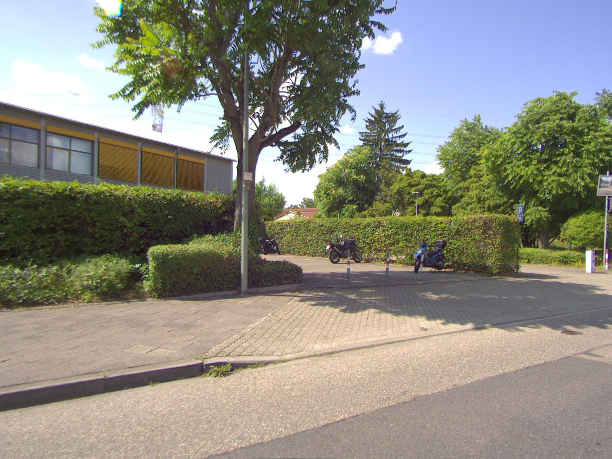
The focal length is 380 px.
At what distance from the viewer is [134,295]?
7.47 m

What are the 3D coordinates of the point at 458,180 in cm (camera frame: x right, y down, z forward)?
(1088, -335, 2740)

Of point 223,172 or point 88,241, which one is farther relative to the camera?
point 223,172

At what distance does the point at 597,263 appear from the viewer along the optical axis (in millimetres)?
18300

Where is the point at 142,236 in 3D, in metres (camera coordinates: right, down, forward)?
(-4.68, 0.21, 10.64)

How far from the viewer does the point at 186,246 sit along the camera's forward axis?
26.1ft

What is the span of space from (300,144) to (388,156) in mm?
46704

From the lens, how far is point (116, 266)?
7.50m

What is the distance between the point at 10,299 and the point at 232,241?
14.1 feet

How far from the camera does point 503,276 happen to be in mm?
12974

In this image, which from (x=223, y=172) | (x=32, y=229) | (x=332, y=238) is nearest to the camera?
(x=32, y=229)

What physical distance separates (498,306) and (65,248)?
389 inches

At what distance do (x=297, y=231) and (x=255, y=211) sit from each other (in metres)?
14.6

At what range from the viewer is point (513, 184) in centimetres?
2233

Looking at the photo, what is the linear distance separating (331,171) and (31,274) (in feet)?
94.6

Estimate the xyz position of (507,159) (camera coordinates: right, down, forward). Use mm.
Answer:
(11793, -3944, 22420)

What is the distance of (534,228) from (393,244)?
10.9 meters

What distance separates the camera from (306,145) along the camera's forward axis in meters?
10.1

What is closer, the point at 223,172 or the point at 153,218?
the point at 153,218

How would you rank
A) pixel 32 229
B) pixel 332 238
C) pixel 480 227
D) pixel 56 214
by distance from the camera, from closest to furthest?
pixel 56 214, pixel 32 229, pixel 480 227, pixel 332 238

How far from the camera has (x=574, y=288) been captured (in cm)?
1089

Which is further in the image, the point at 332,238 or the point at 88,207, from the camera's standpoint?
the point at 332,238

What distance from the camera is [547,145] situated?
2070 centimetres
